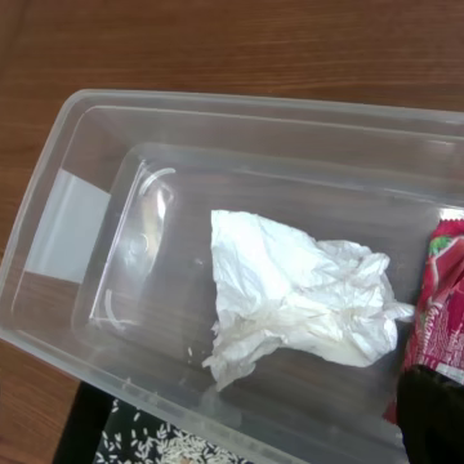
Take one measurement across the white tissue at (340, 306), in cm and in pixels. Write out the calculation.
Actual size: about 12.2 cm
Edges: (217, 299), (412, 311)
Apparent size = sqrt((412 - 217)^2 + (311 - 299)^2) = 195 px
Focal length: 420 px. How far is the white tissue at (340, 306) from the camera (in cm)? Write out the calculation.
Depth = focal length * actual size / apparent size = 420 * 12.2 / 195 = 26.3 cm
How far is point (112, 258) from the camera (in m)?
0.373
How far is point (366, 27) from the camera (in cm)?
34.4
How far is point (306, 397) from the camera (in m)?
0.290
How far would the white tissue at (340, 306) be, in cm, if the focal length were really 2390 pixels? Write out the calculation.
Depth = focal length * actual size / apparent size = 2390 * 12.2 / 195 = 149.5 cm
